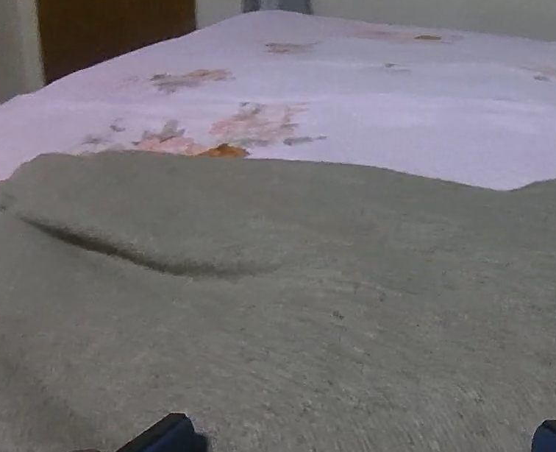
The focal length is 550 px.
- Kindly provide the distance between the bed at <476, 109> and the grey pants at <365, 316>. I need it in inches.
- 14.6 inches
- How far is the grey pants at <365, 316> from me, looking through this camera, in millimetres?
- 192 millimetres
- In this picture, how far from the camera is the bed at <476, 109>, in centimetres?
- 49.7 centimetres
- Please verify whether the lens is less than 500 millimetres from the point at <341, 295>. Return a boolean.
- True
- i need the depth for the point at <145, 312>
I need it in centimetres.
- 20.4 centimetres
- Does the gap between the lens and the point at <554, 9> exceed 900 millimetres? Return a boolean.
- True
